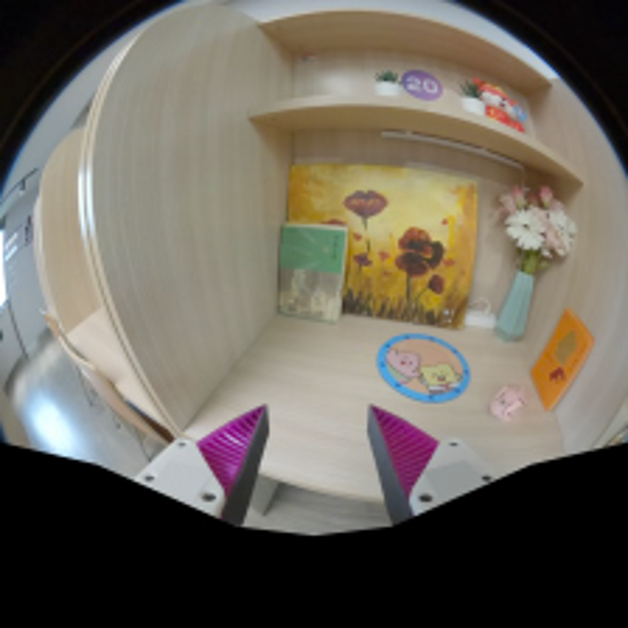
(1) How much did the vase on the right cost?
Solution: Can't tell from the photo
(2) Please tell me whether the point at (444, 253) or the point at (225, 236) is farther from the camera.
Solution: The point at (444, 253)
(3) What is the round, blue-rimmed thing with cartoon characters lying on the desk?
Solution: A round mat
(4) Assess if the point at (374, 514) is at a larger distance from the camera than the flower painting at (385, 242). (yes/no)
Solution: Yes
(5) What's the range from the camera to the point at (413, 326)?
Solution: 60.7 cm
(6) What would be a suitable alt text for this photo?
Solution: A two-fingered gripper faces a light wooden desk nook with decorations and a shelf above.
